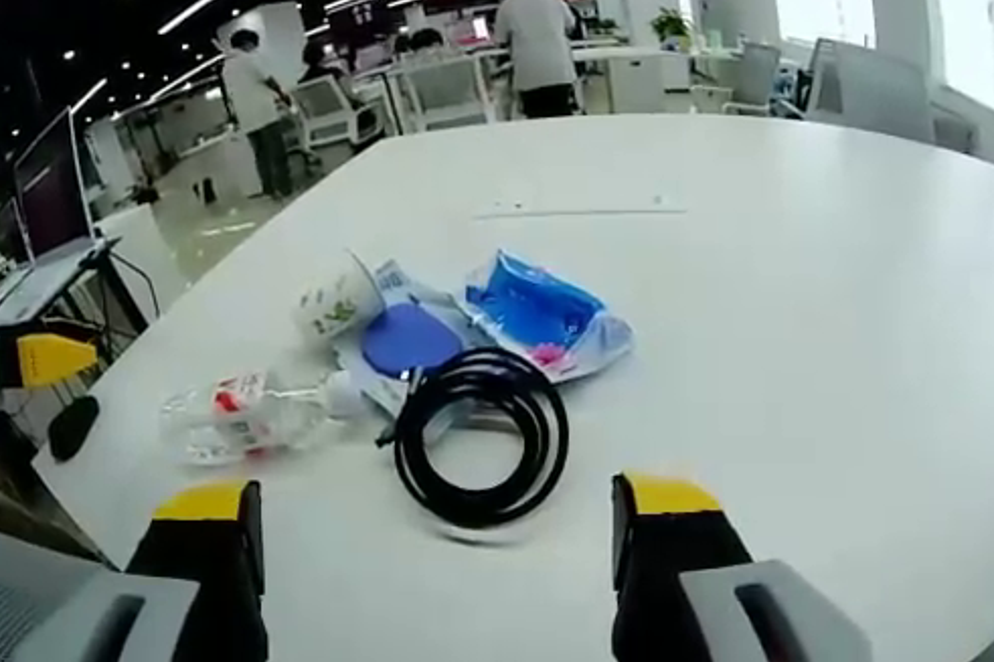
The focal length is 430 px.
- How wide must the gripper open to fit around the white paper cup? A rough figure will do.
- 5 cm
- Can you estimate how long the white paper cup is? A rough figure will do.
- 8 cm
